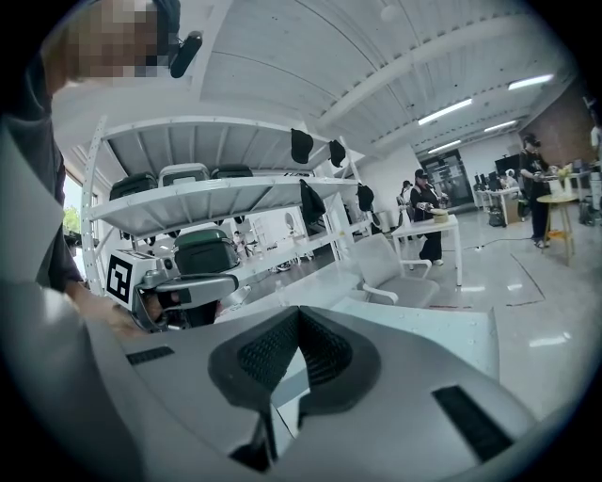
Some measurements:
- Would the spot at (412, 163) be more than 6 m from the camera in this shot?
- no
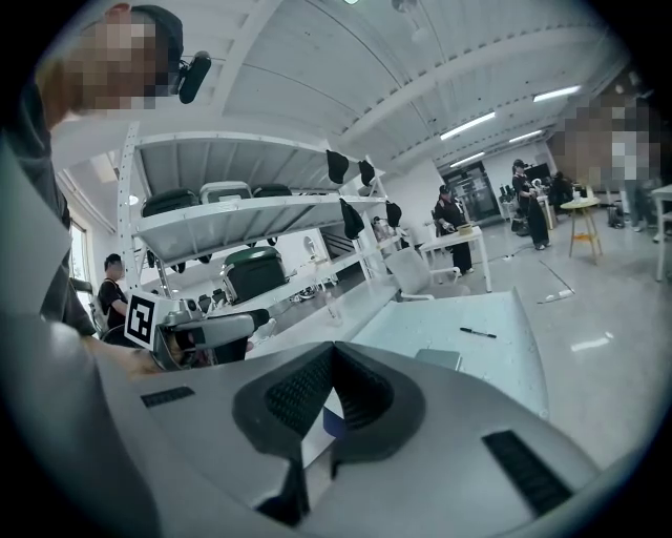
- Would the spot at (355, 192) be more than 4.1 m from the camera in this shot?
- no
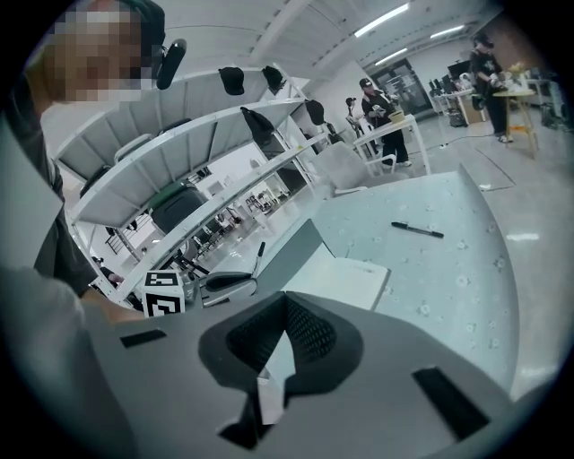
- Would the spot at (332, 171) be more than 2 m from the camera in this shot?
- no
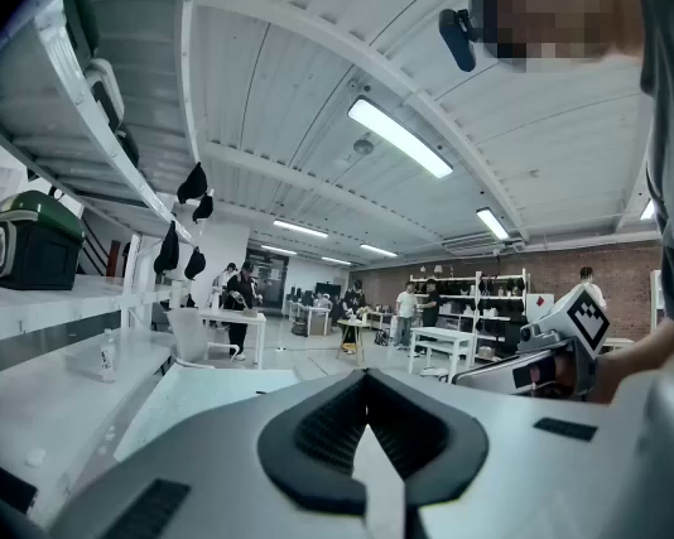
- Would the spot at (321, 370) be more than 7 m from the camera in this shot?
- no
